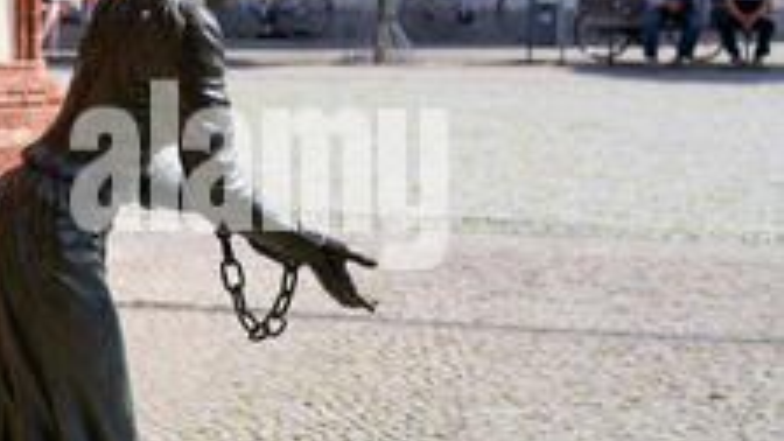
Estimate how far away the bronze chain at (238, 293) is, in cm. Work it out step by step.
Edges: (220, 228), (279, 337)
Actual size ≈ 23.1 cm
Size in pixels = √((279 − 220)² + (337 − 228)²) = 124 px
Focal length ≈ 2770 px
Distance from the camera = focal length × actual size ÷ size in pixels = 2770 × 23.1 ÷ 124 = 516.0 cm
